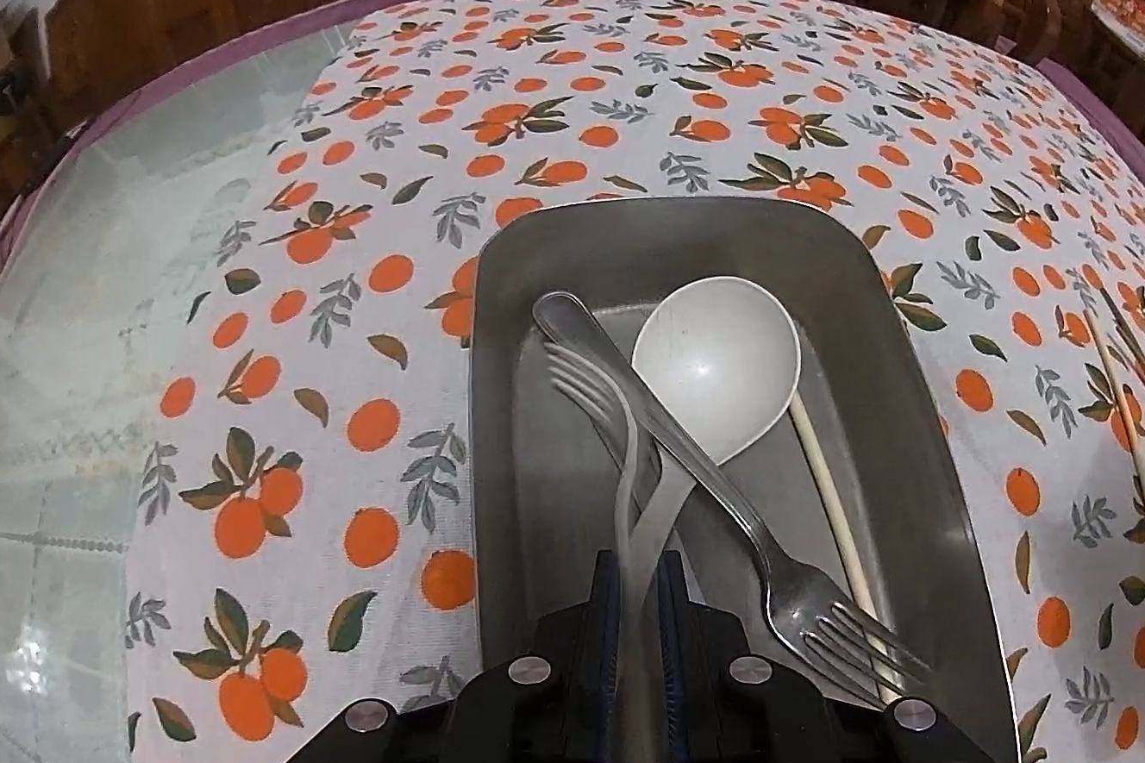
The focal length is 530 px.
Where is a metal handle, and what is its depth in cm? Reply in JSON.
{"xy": [561, 314], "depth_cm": 17.8}
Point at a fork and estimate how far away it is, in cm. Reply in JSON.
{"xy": [810, 617], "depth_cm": 15.1}
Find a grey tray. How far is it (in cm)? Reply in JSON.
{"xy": [542, 473], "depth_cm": 17.0}
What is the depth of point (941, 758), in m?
0.055
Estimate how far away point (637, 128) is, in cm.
25.8
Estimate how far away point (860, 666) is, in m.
0.145
